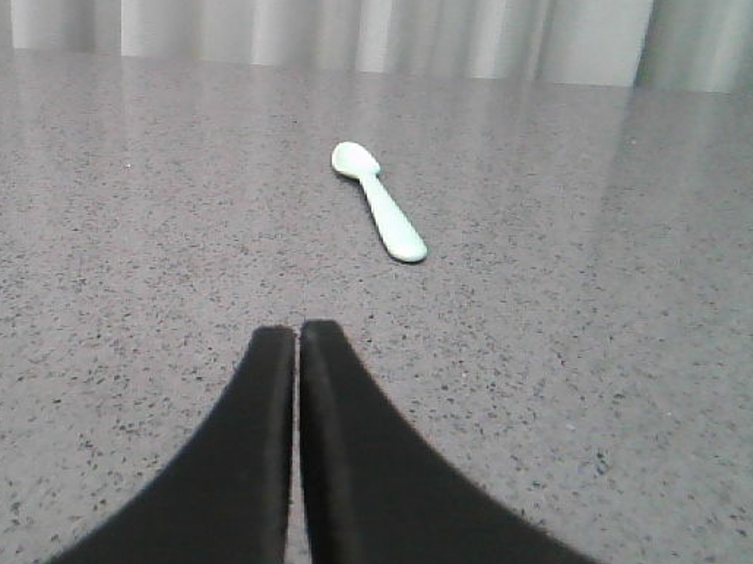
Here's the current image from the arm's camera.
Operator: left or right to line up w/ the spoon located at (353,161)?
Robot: right
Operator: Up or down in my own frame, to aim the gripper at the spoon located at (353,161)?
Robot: down
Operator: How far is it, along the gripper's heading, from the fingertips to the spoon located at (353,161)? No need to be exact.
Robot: 37 centimetres
